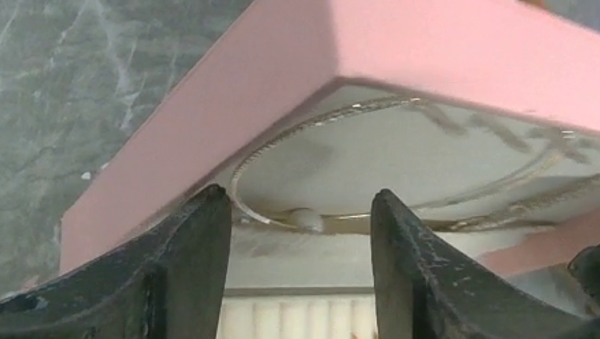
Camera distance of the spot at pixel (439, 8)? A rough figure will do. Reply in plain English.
About 0.10 meters from the camera.
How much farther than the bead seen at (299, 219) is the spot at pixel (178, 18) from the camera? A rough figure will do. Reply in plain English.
The spot at pixel (178, 18) is 0.13 meters farther back.
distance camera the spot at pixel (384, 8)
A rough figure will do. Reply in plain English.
The spot at pixel (384, 8) sits about 0.09 meters away.
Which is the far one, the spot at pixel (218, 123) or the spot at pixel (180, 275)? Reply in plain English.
I'd go with the spot at pixel (218, 123).
